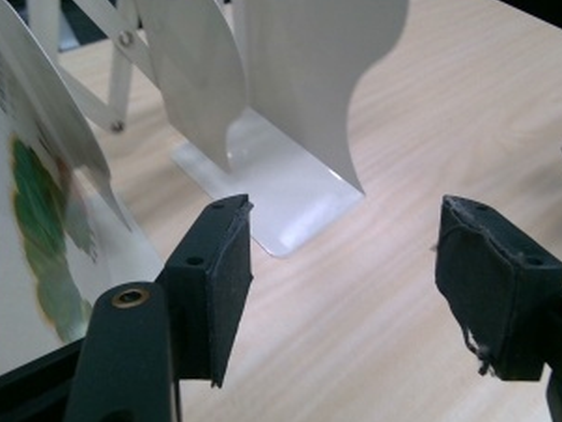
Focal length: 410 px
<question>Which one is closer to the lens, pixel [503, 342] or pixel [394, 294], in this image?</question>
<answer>pixel [503, 342]</answer>
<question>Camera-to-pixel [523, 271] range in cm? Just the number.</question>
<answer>6.8</answer>
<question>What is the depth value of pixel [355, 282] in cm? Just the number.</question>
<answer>25.3</answer>
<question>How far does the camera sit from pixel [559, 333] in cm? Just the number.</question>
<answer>6.7</answer>
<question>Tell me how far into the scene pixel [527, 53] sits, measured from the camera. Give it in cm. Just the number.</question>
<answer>42.1</answer>
